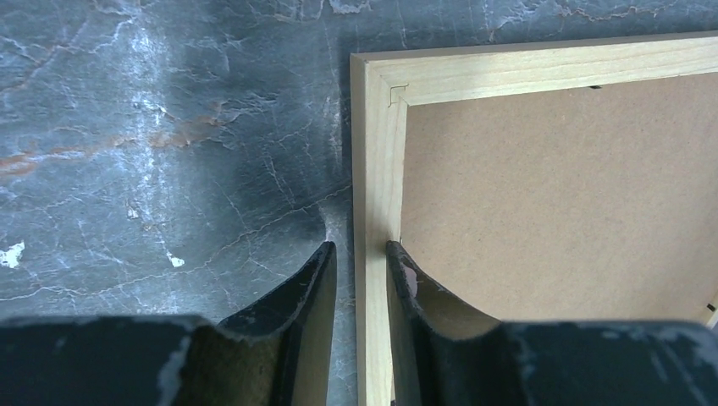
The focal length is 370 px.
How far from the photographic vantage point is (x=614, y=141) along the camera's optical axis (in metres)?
0.176

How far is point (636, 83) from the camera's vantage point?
0.163 metres

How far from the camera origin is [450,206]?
16.3 cm

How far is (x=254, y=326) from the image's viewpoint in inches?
2.73

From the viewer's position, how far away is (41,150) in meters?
0.106

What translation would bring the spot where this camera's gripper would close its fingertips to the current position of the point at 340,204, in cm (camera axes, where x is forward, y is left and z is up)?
(0.1, 0.8, 1.9)

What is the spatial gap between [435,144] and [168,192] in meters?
0.099

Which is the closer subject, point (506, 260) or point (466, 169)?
point (466, 169)

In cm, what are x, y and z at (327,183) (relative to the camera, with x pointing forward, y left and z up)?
(14.3, 1.5, 0.8)

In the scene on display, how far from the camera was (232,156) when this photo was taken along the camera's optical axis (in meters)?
0.126

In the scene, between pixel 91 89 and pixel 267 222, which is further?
pixel 267 222

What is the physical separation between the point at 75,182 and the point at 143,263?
0.037 metres

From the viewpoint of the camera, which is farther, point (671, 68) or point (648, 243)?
point (648, 243)

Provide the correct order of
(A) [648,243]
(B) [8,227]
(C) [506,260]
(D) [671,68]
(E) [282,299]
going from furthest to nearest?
(A) [648,243]
(C) [506,260]
(D) [671,68]
(B) [8,227]
(E) [282,299]

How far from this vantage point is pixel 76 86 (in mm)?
102

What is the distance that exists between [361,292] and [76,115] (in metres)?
0.123

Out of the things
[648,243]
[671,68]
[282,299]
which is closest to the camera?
[282,299]

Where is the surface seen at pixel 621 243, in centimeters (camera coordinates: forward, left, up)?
(22.5, -15.9, -2.4)

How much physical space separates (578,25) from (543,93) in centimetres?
3.0

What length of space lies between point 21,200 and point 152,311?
0.060 metres

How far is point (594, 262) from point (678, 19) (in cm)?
13.4

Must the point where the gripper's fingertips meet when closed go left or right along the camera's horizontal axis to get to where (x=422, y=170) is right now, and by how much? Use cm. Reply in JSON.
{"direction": "right", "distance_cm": 2.5}

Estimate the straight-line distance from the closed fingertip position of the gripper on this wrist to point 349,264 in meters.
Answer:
0.022

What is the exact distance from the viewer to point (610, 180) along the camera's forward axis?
7.49 inches

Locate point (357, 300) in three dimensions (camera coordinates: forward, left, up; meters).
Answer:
(0.175, 0.003, -0.046)

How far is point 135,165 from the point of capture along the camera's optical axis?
4.60 inches

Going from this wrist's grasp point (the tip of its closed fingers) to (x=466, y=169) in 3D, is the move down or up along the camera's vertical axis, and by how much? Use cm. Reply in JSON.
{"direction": "up", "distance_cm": 3.3}
